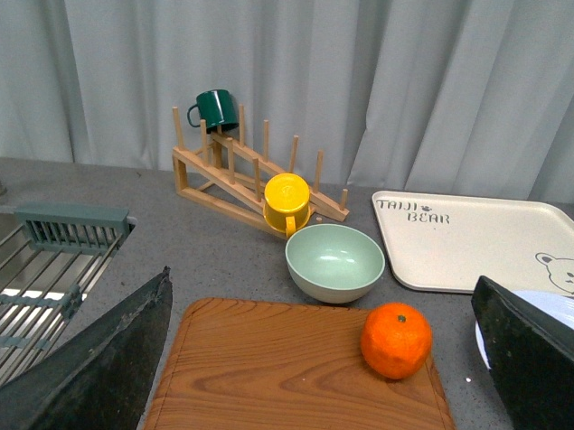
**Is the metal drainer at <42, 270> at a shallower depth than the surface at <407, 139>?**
yes

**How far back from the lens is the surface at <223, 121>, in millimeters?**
680 mm

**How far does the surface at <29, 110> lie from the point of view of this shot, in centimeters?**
74.5 cm

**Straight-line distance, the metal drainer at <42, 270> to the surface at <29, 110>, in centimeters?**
36.7 cm

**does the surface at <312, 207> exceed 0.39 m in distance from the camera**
yes

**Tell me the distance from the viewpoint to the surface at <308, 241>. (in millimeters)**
543 mm

